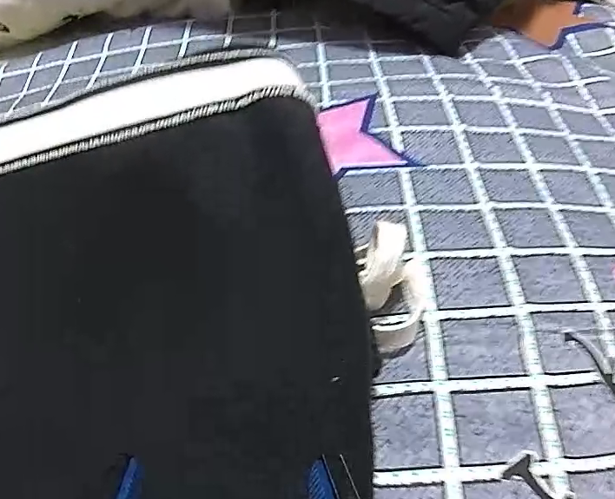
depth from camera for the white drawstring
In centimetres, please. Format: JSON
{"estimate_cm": 23.0}
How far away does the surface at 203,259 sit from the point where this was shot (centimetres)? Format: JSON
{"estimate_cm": 20.0}
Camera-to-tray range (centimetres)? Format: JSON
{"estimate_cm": null}
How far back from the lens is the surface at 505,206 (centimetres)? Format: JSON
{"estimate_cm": 28.8}
